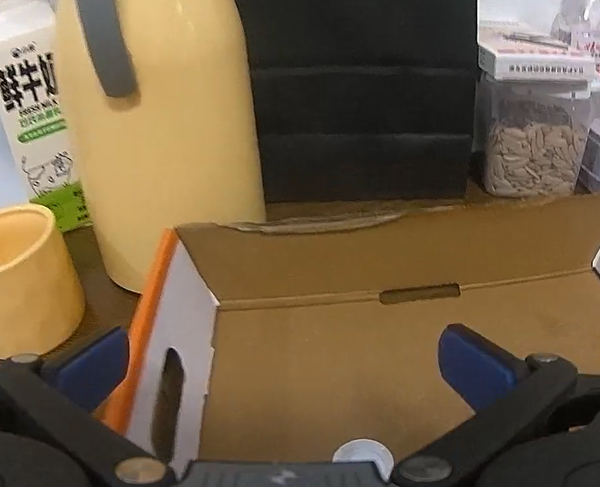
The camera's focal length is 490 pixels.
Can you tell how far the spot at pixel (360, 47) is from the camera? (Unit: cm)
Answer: Depth: 39.1 cm.
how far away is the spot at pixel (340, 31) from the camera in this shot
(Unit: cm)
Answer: Estimated at 38.6 cm.
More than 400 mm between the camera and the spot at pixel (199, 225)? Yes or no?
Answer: No
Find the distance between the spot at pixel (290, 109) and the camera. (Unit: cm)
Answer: The depth is 42.4 cm.
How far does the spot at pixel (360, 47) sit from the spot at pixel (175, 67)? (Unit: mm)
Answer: 186 mm
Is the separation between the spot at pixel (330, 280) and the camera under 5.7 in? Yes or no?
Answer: No
